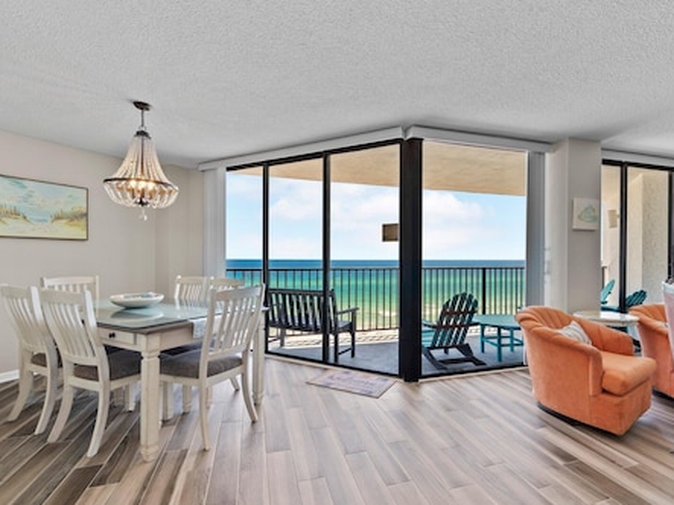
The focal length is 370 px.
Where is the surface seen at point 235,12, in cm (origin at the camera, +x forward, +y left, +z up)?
(186, 47, 114)

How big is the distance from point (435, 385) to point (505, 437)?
3.32 feet

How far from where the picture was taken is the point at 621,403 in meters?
2.13

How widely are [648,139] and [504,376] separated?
2.78 metres

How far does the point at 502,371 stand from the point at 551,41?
2.88 meters

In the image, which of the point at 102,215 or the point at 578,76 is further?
the point at 102,215

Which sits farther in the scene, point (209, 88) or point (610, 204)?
point (610, 204)

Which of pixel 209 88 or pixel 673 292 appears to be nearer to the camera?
pixel 673 292

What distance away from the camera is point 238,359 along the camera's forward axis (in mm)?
2621

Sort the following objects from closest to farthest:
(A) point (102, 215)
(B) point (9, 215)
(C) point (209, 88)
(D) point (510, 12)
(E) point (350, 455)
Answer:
1. (D) point (510, 12)
2. (E) point (350, 455)
3. (C) point (209, 88)
4. (B) point (9, 215)
5. (A) point (102, 215)

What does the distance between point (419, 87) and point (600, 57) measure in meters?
1.07

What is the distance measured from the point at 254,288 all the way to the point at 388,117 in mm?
1801

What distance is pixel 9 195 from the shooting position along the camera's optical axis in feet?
12.1

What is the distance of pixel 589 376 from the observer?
2.23 m

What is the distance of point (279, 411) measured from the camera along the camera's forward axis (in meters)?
2.74

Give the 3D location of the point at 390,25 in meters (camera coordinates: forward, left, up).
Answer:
(1.88, -0.28, 1.13)

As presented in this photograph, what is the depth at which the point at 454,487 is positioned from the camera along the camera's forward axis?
175 centimetres

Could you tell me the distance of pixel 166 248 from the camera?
16.0 feet

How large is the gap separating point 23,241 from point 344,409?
11.4ft

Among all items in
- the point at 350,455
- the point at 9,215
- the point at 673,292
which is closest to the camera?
the point at 673,292

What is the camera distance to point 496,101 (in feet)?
9.02

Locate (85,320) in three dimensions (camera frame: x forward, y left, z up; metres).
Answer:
(2.20, 1.41, -0.39)

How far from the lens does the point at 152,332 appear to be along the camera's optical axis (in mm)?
2204
